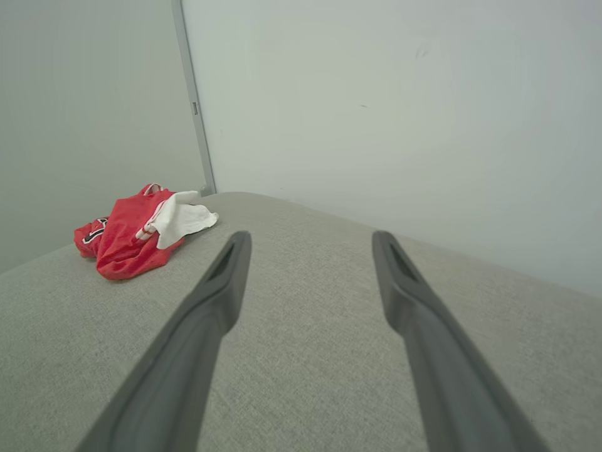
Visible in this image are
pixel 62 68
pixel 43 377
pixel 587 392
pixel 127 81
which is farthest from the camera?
pixel 127 81

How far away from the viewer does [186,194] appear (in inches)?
19.66

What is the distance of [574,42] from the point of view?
373 mm

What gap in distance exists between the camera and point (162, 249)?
0.402 meters

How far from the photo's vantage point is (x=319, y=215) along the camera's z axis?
1.797ft

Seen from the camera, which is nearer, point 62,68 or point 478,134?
point 478,134

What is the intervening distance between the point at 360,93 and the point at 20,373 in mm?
642

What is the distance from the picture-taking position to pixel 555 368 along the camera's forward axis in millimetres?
227

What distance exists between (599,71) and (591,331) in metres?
0.337

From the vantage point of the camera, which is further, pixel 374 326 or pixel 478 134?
pixel 478 134

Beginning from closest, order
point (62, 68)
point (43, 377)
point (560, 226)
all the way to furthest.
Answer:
1. point (43, 377)
2. point (560, 226)
3. point (62, 68)

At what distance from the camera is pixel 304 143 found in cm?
75.4

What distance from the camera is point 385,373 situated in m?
0.235

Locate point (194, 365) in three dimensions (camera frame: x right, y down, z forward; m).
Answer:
(-0.023, 0.030, 0.067)

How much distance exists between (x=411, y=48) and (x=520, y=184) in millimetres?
292

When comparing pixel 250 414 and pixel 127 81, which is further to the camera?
pixel 127 81

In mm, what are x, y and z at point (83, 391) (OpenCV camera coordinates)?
(-177, 135, 247)

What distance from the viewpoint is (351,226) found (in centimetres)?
49.8

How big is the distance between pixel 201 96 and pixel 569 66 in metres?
0.921

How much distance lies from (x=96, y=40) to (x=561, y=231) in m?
1.071

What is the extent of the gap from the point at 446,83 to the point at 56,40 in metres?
0.855

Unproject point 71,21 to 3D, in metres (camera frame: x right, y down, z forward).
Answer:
(-0.543, -0.482, 0.701)

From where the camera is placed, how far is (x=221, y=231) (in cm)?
47.5
